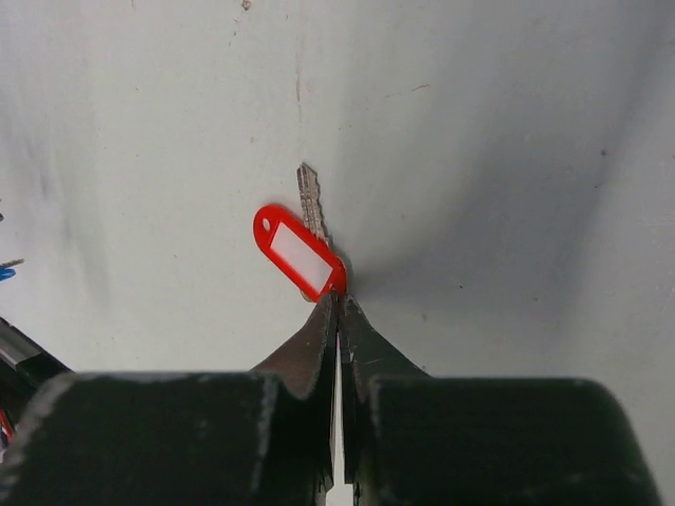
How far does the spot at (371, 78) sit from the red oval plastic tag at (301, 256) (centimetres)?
6.9 centimetres
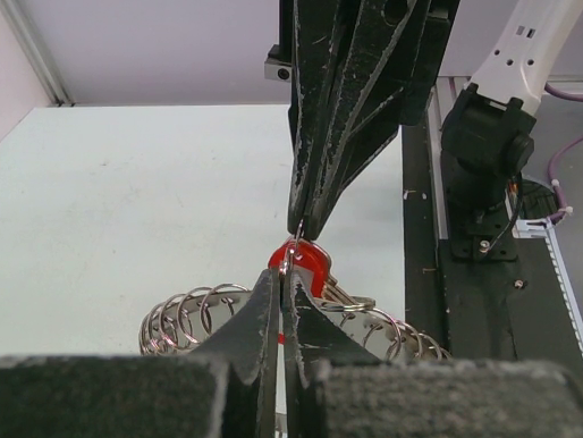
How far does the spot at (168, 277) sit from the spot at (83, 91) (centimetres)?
59.0 centimetres
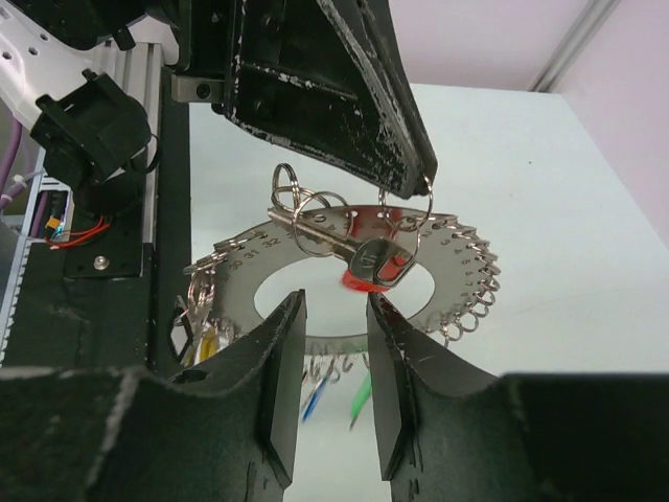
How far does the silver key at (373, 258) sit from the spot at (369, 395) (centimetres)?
29.2 centimetres
